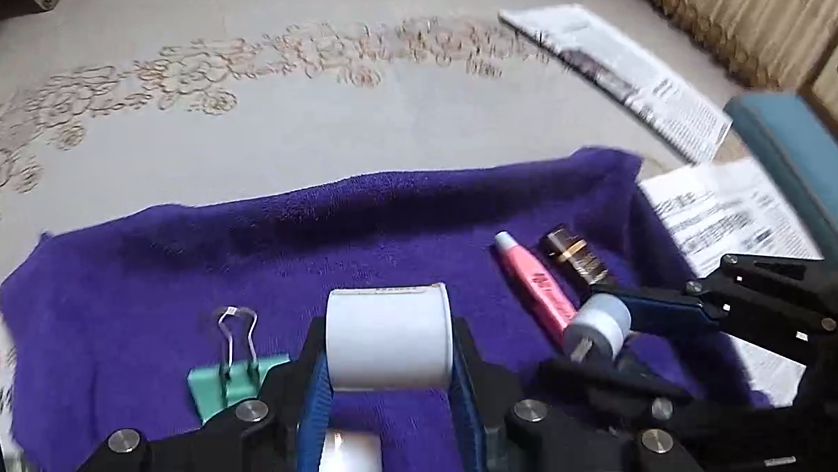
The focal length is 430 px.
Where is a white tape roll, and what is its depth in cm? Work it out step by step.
Location: (387, 337)
Edges: (325, 341), (452, 335)
Apparent span = √((452 - 325)² + (341 - 335)²) = 127 px
Actual span ≈ 3.2 cm
Distance from the camera = focal length · actual span / apparent span = 430 · 3.2 / 127 = 10.8 cm
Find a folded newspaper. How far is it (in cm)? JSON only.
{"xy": [626, 79], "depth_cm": 38.8}
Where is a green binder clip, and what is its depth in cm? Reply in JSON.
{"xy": [226, 375], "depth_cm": 14.6}
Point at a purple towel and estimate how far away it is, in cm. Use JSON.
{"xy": [396, 225], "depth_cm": 21.2}
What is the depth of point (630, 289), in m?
0.144
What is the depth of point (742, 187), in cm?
32.3
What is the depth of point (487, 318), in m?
0.199
